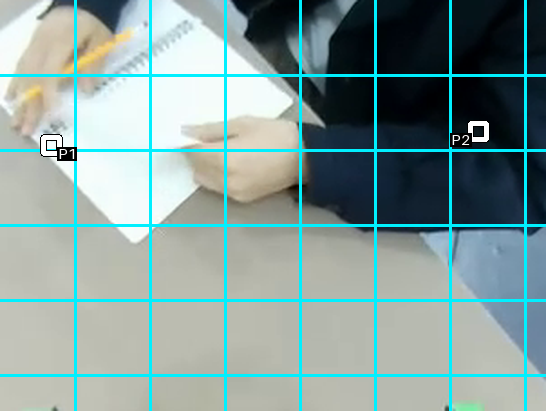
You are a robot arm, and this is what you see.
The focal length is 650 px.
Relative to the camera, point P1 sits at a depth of 61 cm.
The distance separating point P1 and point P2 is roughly 40 cm.
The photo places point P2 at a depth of 59 cm.
